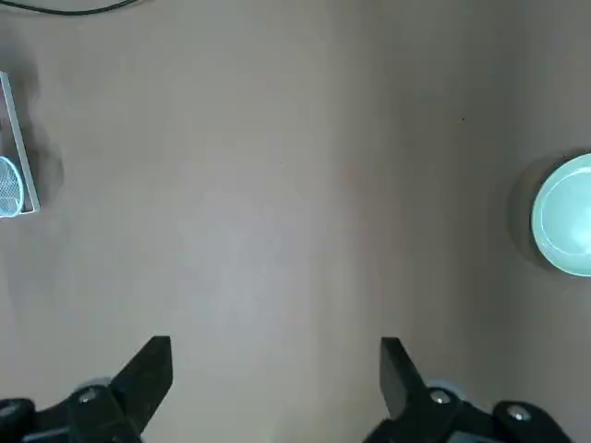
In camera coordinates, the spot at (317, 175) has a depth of 23.1 inches.
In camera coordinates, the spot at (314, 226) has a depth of 23.5 inches.
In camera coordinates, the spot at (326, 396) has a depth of 25.1 inches.
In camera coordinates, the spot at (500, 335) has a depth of 24.3 inches.
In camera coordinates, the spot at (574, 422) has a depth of 25.0 inches.
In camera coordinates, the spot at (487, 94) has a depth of 22.3 inches.
